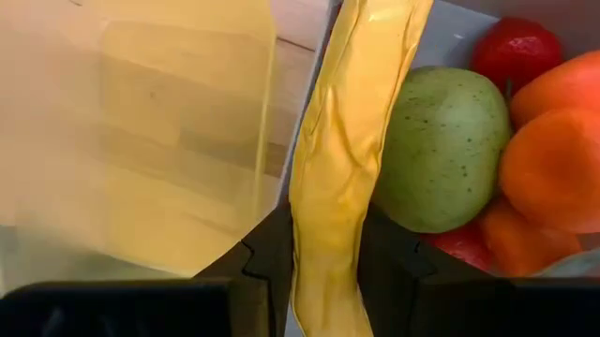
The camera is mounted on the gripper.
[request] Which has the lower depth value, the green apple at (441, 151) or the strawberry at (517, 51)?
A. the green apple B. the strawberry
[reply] A.
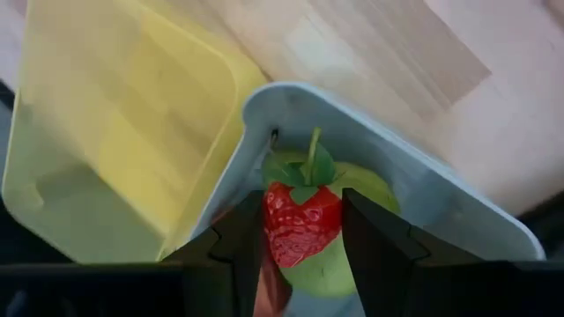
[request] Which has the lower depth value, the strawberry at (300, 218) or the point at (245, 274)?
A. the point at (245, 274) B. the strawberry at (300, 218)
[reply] A.
